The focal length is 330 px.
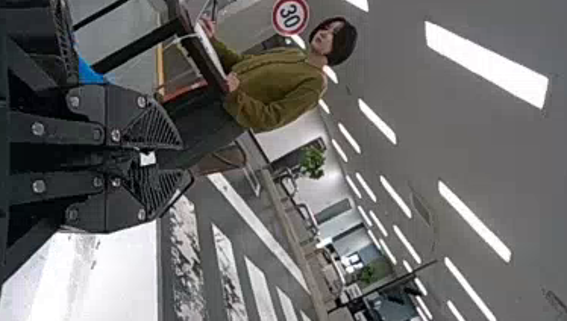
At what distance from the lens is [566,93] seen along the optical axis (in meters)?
2.178

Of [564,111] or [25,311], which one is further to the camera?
[564,111]

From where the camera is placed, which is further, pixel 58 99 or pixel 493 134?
pixel 493 134

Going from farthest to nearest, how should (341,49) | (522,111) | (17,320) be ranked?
(522,111)
(341,49)
(17,320)

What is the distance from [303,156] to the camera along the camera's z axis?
7.993 metres

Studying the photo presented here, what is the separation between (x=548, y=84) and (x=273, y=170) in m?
6.226

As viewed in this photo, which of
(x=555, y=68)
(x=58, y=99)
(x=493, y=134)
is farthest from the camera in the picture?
(x=493, y=134)

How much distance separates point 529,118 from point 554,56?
59.2cm

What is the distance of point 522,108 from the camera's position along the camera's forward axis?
261.6 centimetres

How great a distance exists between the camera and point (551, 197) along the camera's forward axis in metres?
2.785

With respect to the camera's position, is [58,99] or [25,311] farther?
[25,311]

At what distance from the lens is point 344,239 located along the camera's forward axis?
28.141 ft

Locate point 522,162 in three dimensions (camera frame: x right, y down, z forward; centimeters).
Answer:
(213.8, 2.1, 291.9)

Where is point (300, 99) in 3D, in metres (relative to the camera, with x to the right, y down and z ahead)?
(0.088, -0.310, 1.659)

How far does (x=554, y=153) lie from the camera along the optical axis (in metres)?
2.531

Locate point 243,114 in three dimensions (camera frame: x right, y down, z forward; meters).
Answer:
(-0.191, -0.221, 1.570)

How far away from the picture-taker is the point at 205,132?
1649 mm

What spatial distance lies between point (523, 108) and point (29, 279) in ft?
10.476

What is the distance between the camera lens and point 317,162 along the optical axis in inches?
314.42

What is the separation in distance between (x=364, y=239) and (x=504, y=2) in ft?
24.033

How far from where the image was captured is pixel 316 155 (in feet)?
26.214

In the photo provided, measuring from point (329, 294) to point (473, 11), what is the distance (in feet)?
20.483

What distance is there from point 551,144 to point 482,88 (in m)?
0.738
